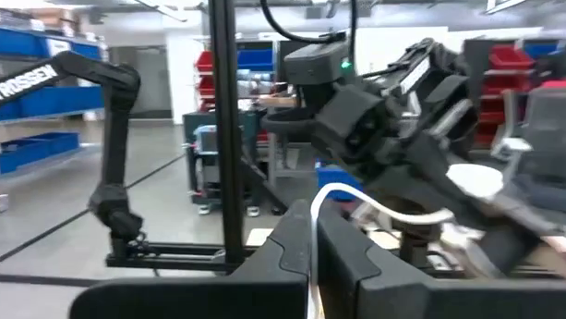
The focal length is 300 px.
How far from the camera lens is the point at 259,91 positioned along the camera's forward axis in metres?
2.678

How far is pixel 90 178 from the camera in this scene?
3.444 meters

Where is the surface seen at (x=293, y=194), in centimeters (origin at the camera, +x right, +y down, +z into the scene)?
(9.3, 32.0, 272.3)

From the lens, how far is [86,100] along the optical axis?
357.3 cm

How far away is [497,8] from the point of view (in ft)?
14.138

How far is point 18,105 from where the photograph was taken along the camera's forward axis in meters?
2.722

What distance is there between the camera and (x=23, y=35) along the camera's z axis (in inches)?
110.73

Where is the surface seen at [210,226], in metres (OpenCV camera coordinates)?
(-0.569, 0.519, 2.324)

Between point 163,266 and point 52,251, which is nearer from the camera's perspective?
point 163,266

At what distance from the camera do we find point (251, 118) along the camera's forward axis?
2.322m

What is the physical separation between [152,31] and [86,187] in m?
3.040

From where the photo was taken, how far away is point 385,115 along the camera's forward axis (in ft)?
0.810

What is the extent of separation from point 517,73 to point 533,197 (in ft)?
8.711

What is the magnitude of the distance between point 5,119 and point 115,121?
2952 millimetres

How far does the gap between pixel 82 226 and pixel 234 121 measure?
2.441 metres

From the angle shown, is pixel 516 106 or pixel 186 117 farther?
pixel 516 106

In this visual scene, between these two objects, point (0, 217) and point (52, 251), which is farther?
point (0, 217)

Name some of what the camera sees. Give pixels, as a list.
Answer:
- cord (320, 201)
- strand (392, 214)
